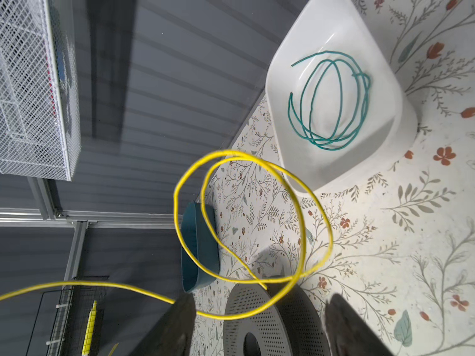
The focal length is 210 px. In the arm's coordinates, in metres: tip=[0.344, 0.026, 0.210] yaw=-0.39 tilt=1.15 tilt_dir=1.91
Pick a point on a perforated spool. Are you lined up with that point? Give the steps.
Perforated spool: pixel (285, 328)
Going straight down, the gripper lands at: (431, 275)
Error right in the picture ~ -0.145 m
Error up in the picture ~ -0.067 m
Picture right, in the arm's axes = (cos(yaw), sin(yaw)) = (cos(-0.39), sin(-0.39)) = (0.925, -0.380)
Picture up, in the arm's axes = (-sin(yaw), cos(yaw)) = (0.380, 0.925)
Move = error right * picture right + error up * picture up = -0.145 * (0.925, -0.380) + (-0.067) * (0.380, 0.925) = (-0.160, -0.007) m
Target = tip + move = (0.344, 0.026) + (-0.160, -0.007) = (0.184, 0.019) m
Distance to move = sqrt((-0.160)**2 + (-0.007)**2) = 0.160 m
Lined up (within 0.02 m)? 0.160 >= 0.02, so no
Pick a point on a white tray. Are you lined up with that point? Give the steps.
White tray: pixel (330, 26)
Going straight down, the gripper lands at: (431, 275)
Error right in the picture ~ -0.051 m
Error up in the picture ~ 0.318 m
Picture right, in the arm's axes = (cos(yaw), sin(yaw)) = (cos(-0.39), sin(-0.39)) = (0.925, -0.380)
Picture up, in the arm's axes = (-sin(yaw), cos(yaw)) = (0.380, 0.925)
Move = error right * picture right + error up * picture up = -0.051 * (0.925, -0.380) + 0.318 * (0.380, 0.925) = (0.074, 0.314) m
Target = tip + move = (0.344, 0.026) + (0.074, 0.314) = (0.418, 0.340) m
Distance to move = sqrt(0.074**2 + 0.314**2) = 0.323 m
Lined up (within 0.02 m)? 0.323 >= 0.02, so no
